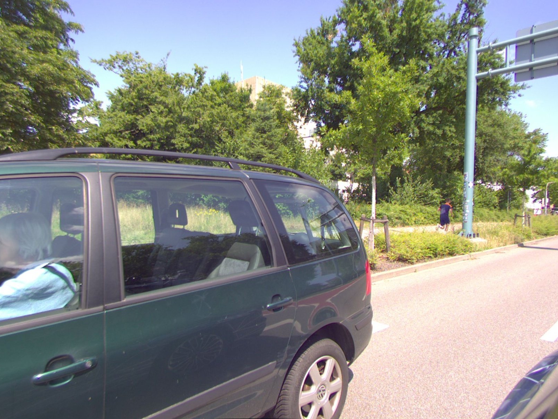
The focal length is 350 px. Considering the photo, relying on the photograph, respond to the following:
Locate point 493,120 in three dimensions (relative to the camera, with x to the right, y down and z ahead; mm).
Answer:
(20348, -8165, 34328)

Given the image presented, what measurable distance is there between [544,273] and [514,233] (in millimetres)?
7026

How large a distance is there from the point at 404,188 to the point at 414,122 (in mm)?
4491

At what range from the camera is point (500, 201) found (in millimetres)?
35313

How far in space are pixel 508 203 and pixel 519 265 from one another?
3315 centimetres

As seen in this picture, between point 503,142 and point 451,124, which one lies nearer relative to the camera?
point 451,124

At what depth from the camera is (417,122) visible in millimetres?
24304

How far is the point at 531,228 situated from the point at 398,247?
39.3 feet

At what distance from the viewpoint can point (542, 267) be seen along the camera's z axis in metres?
9.13

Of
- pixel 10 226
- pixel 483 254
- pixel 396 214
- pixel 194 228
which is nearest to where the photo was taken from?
pixel 10 226

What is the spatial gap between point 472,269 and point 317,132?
5038 mm

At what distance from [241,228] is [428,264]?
674 centimetres

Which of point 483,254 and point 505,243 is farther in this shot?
point 505,243

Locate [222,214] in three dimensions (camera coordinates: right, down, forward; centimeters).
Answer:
(-31, 3, 189)

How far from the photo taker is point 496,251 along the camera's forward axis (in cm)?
1242

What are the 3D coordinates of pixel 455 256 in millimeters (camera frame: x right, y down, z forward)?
(4965, 1266, 10151)

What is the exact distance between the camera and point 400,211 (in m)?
21.9

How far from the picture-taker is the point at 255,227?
3.76 metres

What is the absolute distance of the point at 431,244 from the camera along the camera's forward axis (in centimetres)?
989

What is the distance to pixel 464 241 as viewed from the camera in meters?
11.5

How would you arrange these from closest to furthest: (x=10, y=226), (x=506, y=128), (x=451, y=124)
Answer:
(x=10, y=226)
(x=451, y=124)
(x=506, y=128)

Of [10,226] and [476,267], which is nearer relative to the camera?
[10,226]

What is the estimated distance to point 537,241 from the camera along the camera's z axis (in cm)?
1612
